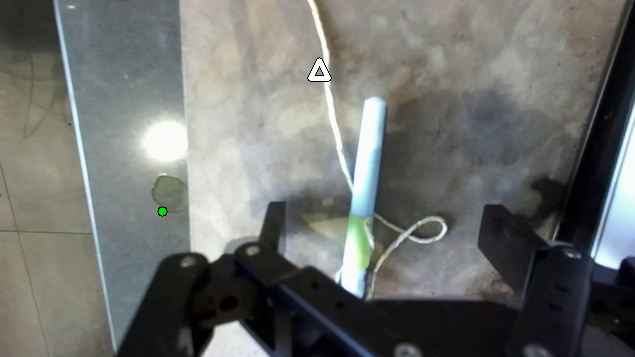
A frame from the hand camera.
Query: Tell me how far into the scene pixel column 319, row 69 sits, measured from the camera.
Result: 14.2 centimetres
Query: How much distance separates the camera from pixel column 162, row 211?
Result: 16.3 centimetres
